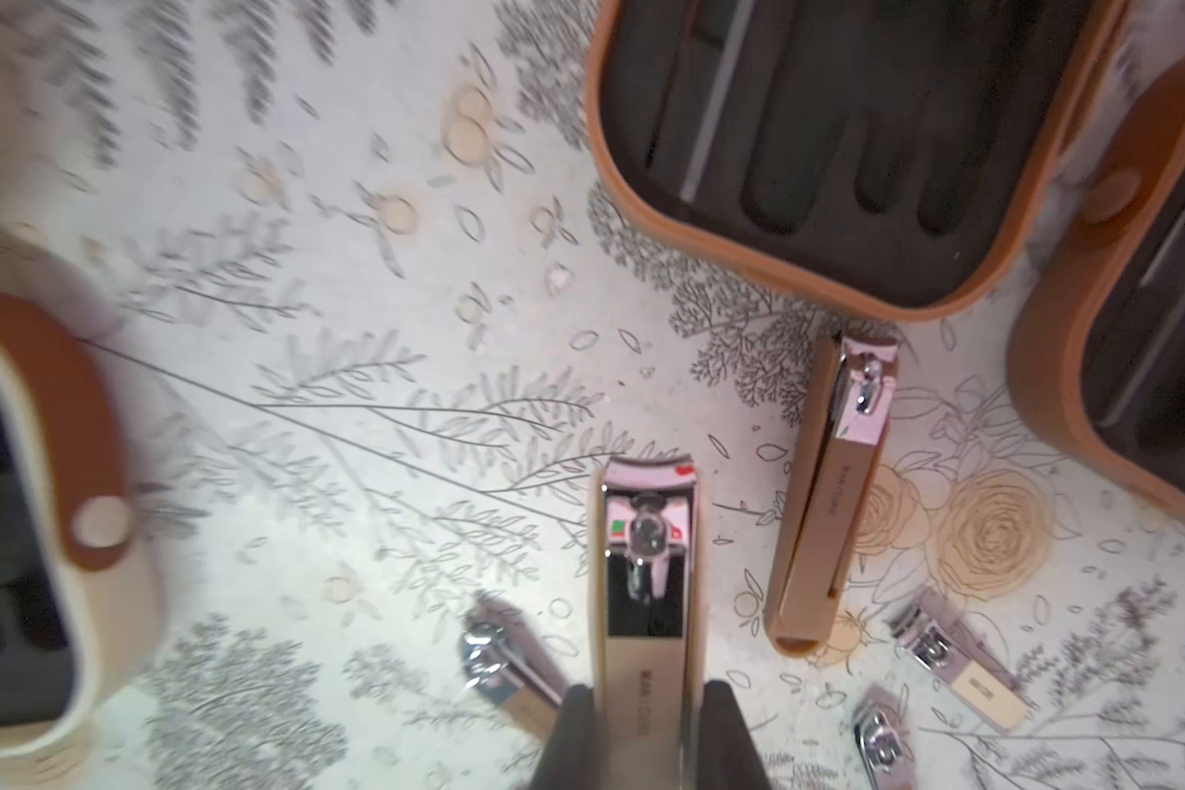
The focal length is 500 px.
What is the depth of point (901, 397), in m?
0.144
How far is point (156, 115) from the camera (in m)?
0.118
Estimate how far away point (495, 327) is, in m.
0.133
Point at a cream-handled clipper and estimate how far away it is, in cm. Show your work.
Position in the image: (646, 527)
Edges: (597, 672), (690, 672)
Size in pixels = 690 − 597 = 93 px
Real size ≈ 1.6 cm
Depth = focal length × real size ÷ size in pixels = 500 × 1.6 ÷ 93 = 8.6 cm
